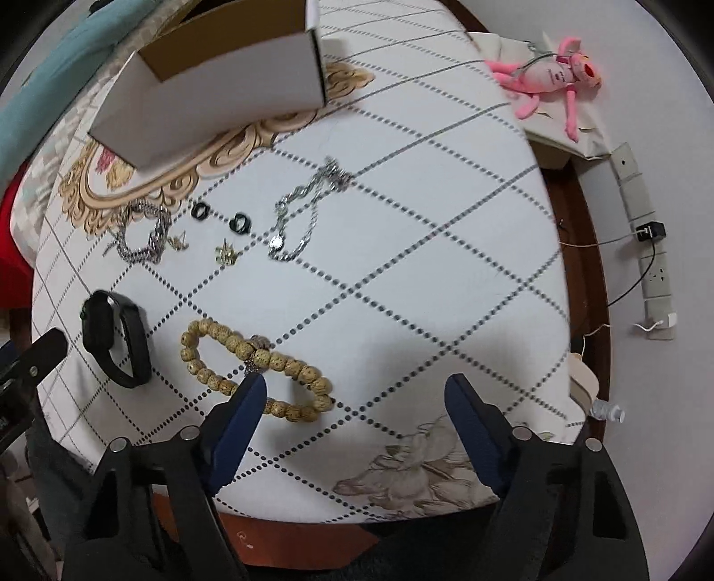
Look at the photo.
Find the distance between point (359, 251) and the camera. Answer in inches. 5.9
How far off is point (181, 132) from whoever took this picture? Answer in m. 0.144
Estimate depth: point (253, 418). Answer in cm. 9.5
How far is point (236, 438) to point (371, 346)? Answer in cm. 8.5
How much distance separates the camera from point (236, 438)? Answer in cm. 7.9
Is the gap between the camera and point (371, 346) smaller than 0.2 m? Yes.
